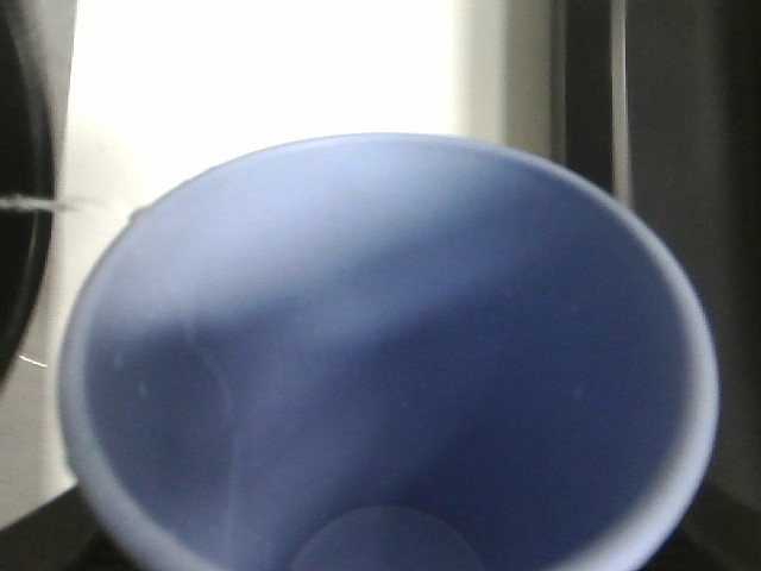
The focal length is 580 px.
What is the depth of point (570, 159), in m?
0.272
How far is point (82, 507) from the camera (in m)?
0.065
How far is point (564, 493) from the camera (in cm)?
10.1
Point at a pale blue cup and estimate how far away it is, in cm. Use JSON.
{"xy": [394, 357], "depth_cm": 13.6}
